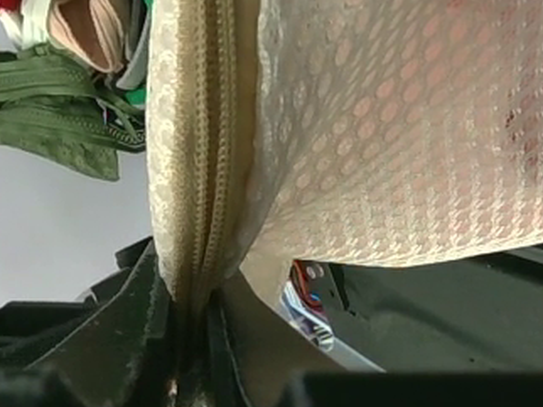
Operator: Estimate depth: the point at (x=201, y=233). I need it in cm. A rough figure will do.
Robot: 11 centimetres
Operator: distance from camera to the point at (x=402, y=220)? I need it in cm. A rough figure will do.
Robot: 15 centimetres
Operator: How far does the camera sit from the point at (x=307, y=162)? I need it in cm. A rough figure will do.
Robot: 13 centimetres
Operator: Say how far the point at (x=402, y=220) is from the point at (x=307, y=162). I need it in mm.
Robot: 32 millimetres
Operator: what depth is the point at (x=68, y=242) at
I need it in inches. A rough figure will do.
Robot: 31 inches
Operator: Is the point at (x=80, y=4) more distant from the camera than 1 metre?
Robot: No
